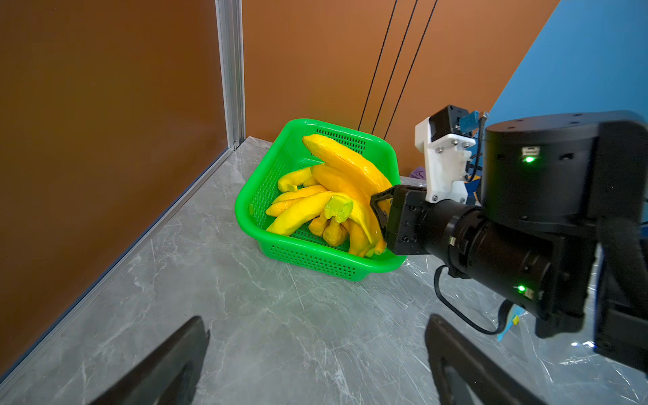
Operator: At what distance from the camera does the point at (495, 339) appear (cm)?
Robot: About 34.8 centimeters from the camera.
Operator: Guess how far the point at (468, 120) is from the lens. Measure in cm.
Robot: Somewhere near 22.4 centimeters.
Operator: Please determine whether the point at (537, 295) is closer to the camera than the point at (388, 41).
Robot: Yes
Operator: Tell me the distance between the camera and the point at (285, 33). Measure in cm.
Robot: Around 50.7 centimeters.
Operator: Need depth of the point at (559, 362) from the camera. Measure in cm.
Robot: Around 34.1 centimeters.
